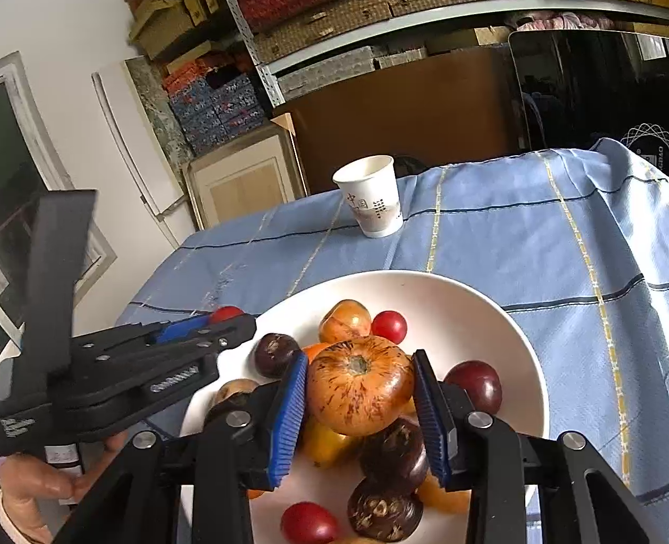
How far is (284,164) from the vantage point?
1.248 m

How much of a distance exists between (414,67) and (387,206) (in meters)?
0.873

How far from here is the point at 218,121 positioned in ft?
4.530

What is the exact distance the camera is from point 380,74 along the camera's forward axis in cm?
98.8

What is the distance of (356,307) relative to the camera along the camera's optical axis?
24.0 centimetres

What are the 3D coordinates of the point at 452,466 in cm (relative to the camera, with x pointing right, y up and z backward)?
(2.8, -4.7, -6.4)

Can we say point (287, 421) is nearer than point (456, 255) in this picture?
Yes

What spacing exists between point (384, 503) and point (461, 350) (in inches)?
4.74

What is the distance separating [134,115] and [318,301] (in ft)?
5.082

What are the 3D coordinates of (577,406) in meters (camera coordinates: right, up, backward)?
(0.152, -0.086, -0.148)

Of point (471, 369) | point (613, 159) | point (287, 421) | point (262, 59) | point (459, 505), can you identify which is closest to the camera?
point (287, 421)

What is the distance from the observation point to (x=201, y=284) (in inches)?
18.95

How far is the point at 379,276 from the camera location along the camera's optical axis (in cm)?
27.3

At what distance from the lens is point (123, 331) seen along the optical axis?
18.2 centimetres

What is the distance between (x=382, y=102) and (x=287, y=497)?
117.5cm

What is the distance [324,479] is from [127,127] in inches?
64.15

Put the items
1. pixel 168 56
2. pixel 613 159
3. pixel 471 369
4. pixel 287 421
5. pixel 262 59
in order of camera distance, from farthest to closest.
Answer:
pixel 168 56 > pixel 262 59 > pixel 613 159 > pixel 471 369 > pixel 287 421

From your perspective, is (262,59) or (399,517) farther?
(262,59)

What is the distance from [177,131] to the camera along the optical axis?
4.766 ft

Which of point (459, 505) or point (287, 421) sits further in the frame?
point (459, 505)

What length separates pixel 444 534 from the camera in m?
0.119

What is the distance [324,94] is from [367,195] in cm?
95.7

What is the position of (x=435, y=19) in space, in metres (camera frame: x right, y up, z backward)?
(0.320, 0.860, -0.803)
